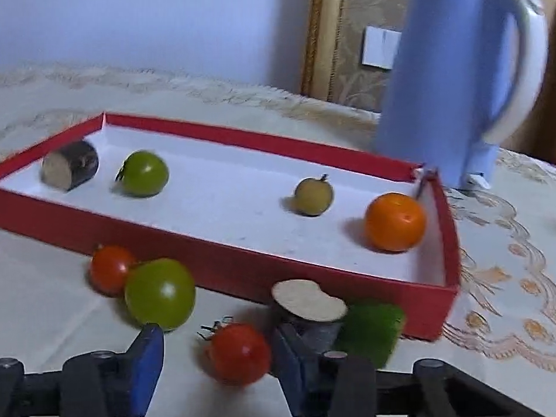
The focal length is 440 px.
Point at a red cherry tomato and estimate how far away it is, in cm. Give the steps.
Pixel: (240, 355)
Endpoints: (239, 323), (239, 385)
Size in the image = 385 - 323 = 62 px
Actual size ≈ 2.7 cm
Depth = focal length * actual size / size in the image = 440 * 2.7 / 62 = 19.2 cm
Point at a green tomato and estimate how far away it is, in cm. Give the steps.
Pixel: (159, 289)
Endpoints: (126, 282), (194, 302)
Size in the image = sqrt((194 - 126)^2 + (302 - 282)^2) = 71 px
Actual size ≈ 3.5 cm
Depth = focal length * actual size / size in the image = 440 * 3.5 / 71 = 21.7 cm
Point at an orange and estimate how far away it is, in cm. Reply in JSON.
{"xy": [397, 221], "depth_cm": 27.7}
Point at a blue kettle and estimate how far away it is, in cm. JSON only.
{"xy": [462, 88], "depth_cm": 37.8}
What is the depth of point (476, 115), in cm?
38.0
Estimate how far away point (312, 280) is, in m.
0.214
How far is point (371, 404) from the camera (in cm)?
7.2
